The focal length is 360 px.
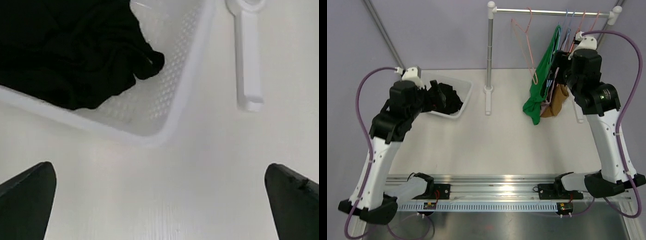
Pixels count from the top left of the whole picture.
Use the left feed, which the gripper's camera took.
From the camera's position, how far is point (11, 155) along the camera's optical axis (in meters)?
0.46

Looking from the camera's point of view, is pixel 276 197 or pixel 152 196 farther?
pixel 152 196

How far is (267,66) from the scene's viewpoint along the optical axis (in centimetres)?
56.6

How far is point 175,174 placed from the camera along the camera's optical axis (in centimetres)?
49.8

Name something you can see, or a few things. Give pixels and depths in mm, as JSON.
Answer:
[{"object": "white basket", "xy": [185, 84], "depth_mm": 423}, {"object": "black garment", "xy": [66, 29], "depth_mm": 458}]

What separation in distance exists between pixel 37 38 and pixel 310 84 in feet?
1.36

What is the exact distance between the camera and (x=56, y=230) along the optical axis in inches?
17.82

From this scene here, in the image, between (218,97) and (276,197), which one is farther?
(218,97)

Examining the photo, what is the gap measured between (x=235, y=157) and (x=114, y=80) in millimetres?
206

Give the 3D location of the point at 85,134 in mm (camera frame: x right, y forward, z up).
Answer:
(-99, 487, -20)

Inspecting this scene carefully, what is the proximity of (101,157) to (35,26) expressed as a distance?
18.6cm

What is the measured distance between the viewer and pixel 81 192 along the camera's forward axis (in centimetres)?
46.9

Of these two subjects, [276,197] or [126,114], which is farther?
[126,114]

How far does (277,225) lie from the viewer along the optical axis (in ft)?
0.45

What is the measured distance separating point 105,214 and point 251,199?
8.11 inches

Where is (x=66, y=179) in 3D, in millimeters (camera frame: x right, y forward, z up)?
(-121, 469, -77)

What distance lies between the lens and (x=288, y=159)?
1.757 feet

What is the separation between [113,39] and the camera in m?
0.47
